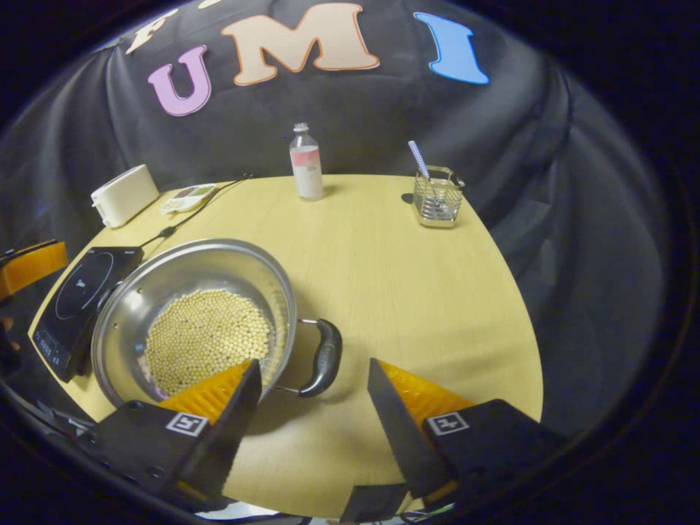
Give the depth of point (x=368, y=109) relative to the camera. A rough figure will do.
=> 47 centimeters
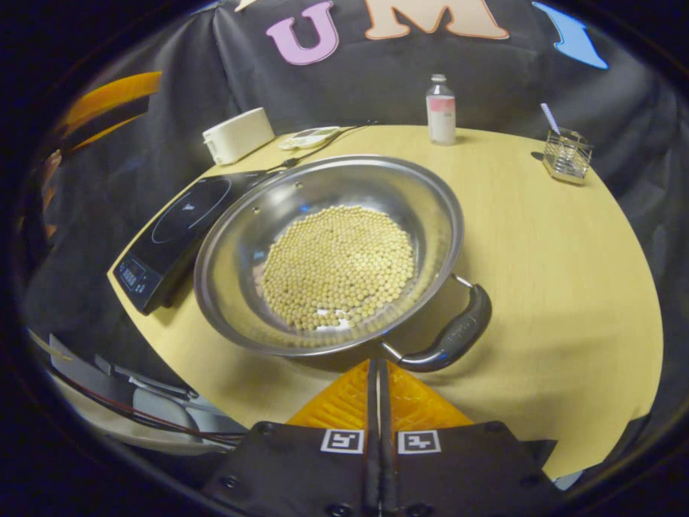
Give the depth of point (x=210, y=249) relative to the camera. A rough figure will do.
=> 24 centimeters
